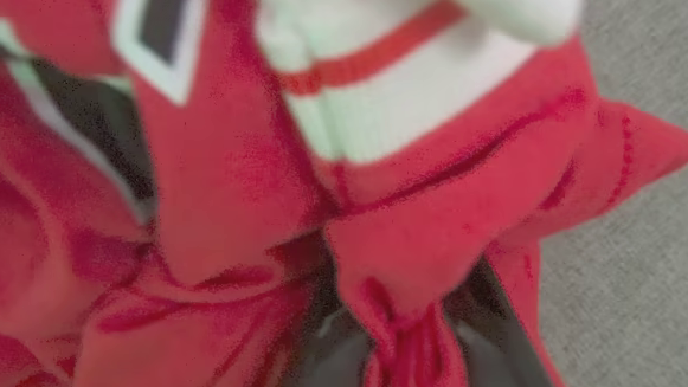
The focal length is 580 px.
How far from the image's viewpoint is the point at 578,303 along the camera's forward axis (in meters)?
0.151

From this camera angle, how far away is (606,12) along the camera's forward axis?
158 millimetres

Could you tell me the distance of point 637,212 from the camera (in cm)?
15.4

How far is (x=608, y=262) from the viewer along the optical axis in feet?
0.501

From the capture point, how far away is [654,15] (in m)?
0.159

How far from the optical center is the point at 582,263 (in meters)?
0.152

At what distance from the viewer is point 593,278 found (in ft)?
0.498
